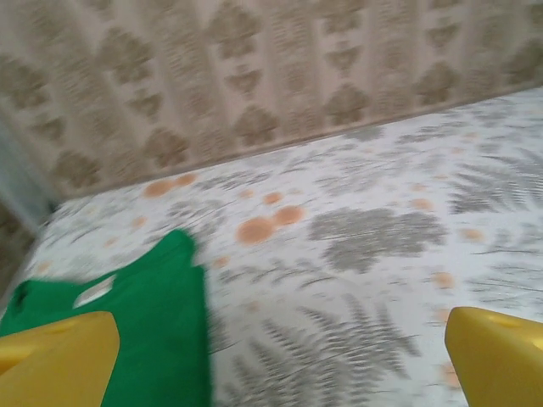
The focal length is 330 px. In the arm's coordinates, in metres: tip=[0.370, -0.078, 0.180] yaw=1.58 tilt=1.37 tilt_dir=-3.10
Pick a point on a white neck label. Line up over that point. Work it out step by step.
White neck label: pixel (93, 291)
Going straight down, the gripper lands: below the image
Gap right in the image ≈ -0.189 m
Gap up in the image ≈ 0.132 m
Image right, in the arm's axes = (cos(yaw), sin(yaw)) = (cos(1.58), sin(1.58)) = (-0.009, 1.000)
Image up, in the arm's axes = (-sin(yaw), cos(yaw)) = (-1.000, -0.009)
Move = gap right × image right + gap up × image up = -0.189 × (-0.009, 1.000) + 0.132 × (-1.000, -0.009) = (-0.130, -0.190) m
Target = tip + move = (0.370, -0.078) + (-0.130, -0.190) = (0.240, -0.268) m
Length of the move = √((-0.130)² + (-0.190)²) = 0.230 m
Already lined up (within 0.02 m)? 0.230 ≥ 0.02, so no
